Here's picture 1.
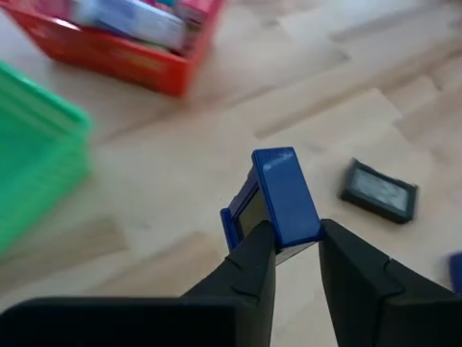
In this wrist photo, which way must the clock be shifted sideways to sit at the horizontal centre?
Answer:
left
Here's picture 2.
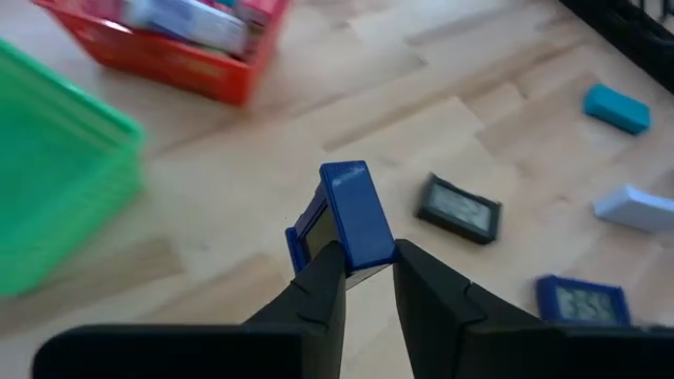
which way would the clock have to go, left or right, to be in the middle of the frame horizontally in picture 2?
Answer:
left
